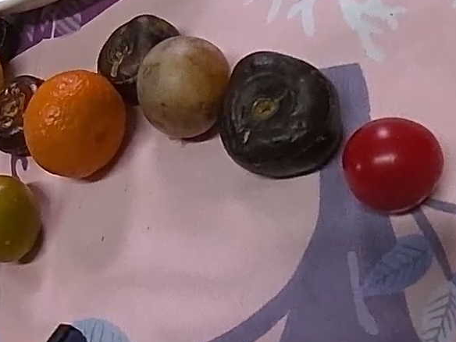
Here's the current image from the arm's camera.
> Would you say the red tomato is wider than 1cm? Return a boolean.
True
